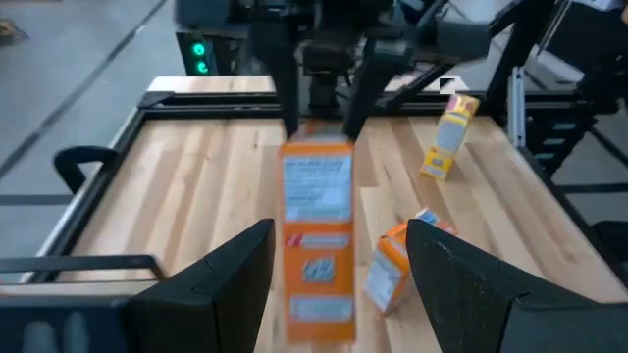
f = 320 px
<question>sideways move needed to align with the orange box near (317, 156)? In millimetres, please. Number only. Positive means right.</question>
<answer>-10</answer>
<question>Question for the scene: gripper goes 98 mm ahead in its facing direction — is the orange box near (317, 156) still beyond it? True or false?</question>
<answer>false</answer>
